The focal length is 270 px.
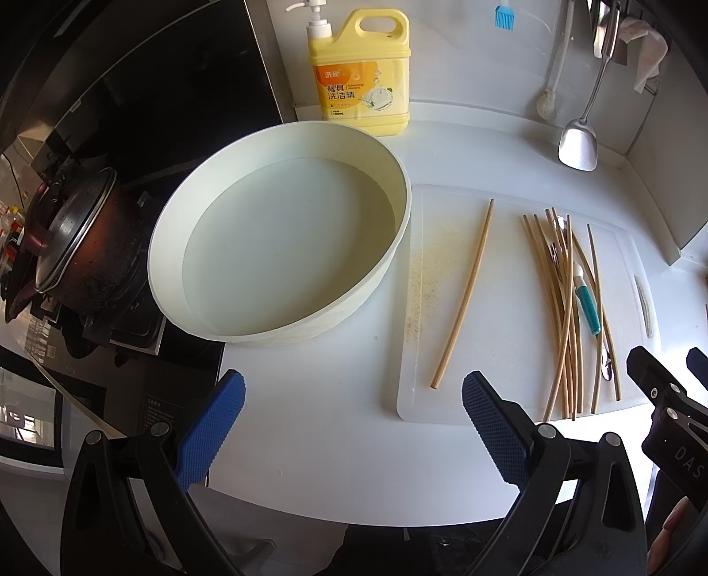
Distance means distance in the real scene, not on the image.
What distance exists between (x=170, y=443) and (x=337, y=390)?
0.620 feet

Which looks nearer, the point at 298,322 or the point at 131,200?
the point at 298,322

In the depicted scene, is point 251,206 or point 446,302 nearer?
point 446,302

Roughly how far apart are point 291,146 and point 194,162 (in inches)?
10.55

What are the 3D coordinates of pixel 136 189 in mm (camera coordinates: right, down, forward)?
(-517, -254, 454)

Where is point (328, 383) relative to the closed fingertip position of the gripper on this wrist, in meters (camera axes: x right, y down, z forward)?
(-0.024, 0.046, 0.112)

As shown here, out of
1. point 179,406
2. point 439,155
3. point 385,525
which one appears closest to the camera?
point 385,525

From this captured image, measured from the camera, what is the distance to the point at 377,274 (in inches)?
8.03

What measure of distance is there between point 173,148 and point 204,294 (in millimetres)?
373

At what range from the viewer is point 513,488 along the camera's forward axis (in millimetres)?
174

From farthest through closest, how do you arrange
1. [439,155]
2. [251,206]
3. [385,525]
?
[439,155] → [251,206] → [385,525]

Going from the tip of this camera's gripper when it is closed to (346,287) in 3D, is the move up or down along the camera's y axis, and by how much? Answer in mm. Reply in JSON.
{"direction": "up", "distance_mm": 43}

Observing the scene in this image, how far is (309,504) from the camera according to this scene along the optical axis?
19.5 centimetres

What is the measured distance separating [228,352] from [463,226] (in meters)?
0.297

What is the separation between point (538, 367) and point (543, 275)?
105 mm

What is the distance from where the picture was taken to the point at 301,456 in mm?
215

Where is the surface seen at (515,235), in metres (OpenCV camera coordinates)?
(0.191, -0.072, 0.274)

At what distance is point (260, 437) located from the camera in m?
0.226

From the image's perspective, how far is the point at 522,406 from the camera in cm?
20.1

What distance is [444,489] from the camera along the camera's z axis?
18.7 centimetres

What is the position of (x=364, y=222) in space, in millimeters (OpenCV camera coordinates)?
(11, -81, 288)

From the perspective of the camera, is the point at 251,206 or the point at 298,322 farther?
the point at 251,206

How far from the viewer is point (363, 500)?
0.632 feet

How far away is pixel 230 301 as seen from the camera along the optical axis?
0.263m

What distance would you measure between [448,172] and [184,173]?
0.492 m

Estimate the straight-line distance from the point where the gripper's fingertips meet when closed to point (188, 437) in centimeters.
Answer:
8.5

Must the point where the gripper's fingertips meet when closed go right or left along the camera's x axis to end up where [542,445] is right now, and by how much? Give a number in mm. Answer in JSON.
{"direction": "right", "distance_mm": 56}
